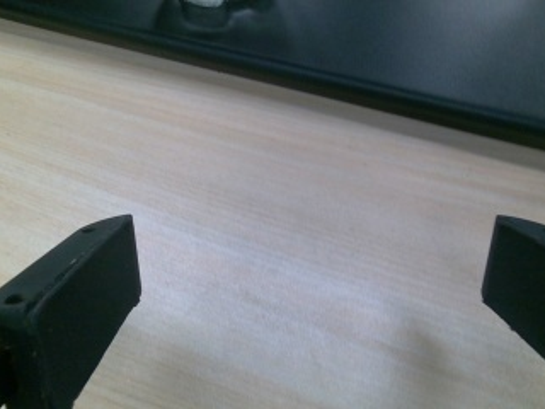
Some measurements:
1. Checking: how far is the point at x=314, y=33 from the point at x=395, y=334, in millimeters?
144 millimeters
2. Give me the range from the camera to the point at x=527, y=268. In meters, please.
0.077 meters
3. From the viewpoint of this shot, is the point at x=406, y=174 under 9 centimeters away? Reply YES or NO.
NO
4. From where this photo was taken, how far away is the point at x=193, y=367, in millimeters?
111 millimeters
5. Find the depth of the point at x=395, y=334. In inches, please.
4.5 inches
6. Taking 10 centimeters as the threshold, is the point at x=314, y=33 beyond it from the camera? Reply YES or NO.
YES
